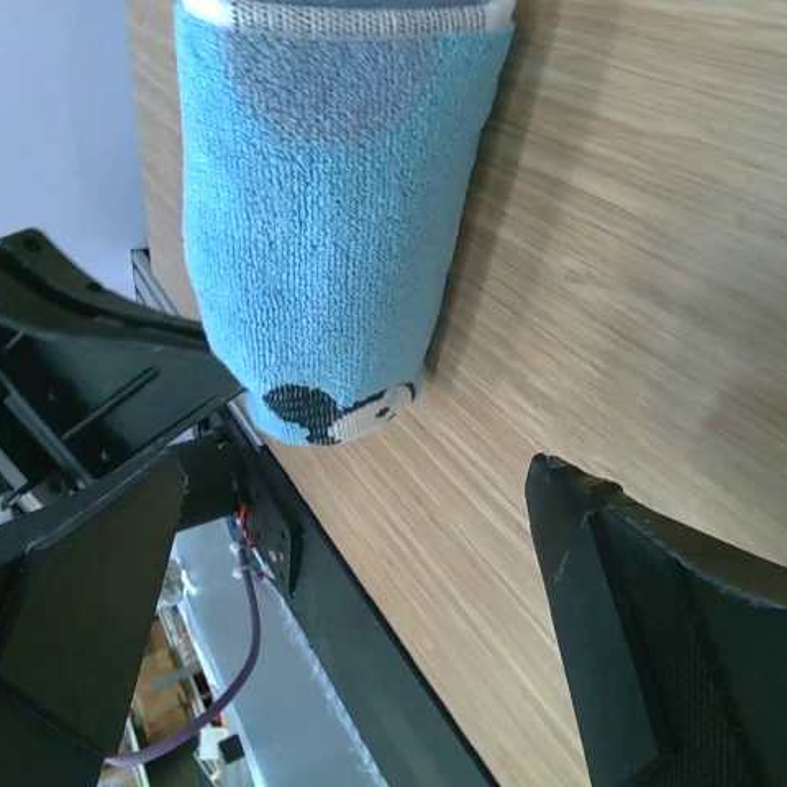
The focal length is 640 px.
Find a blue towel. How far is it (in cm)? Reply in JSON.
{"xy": [333, 122], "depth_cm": 15.4}
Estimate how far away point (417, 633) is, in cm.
30.1
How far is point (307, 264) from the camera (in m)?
0.18
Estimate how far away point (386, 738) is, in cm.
35.9
